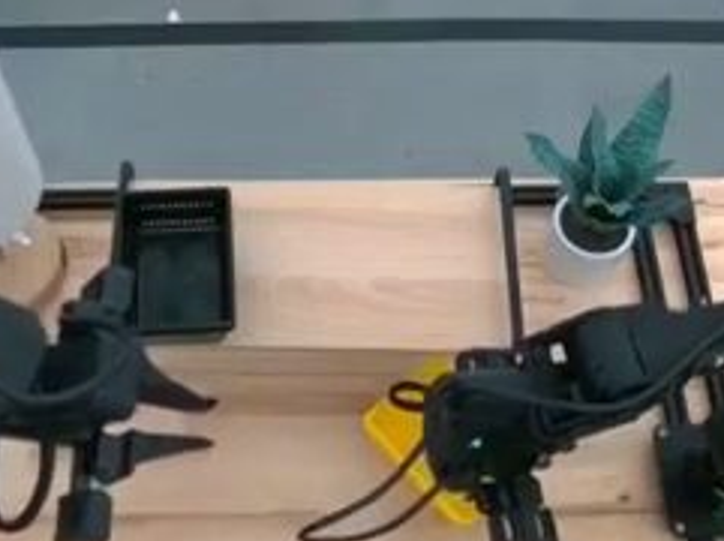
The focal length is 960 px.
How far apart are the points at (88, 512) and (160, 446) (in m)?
0.073
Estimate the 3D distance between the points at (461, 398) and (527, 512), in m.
0.160
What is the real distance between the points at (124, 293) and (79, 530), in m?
0.156
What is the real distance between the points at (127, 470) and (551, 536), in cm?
37.7
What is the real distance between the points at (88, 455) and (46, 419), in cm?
4.6
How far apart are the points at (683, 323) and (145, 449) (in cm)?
37.8
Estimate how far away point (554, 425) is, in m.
0.680
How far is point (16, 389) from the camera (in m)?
0.573
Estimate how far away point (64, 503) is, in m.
0.592
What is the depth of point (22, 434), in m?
0.589
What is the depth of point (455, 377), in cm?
70.1
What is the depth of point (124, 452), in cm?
60.2
